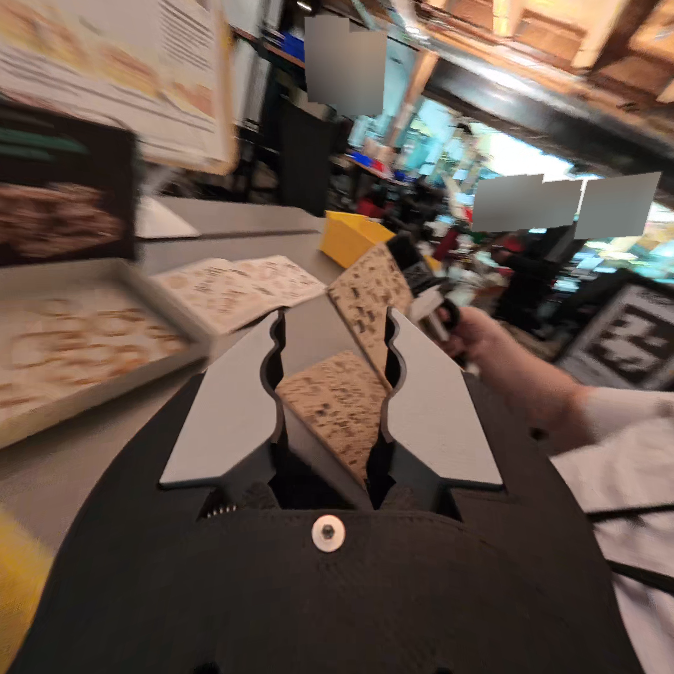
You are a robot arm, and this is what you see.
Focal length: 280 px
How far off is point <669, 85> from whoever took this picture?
379.6 cm
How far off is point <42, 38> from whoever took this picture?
28.7 cm
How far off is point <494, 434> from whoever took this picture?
7.2 cm
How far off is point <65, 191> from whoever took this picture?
29.1 cm
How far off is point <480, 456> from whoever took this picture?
6.7 cm
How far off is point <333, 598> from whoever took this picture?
4.3 cm
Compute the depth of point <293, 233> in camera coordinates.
78.7 cm
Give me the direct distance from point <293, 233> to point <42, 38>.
53.2 cm
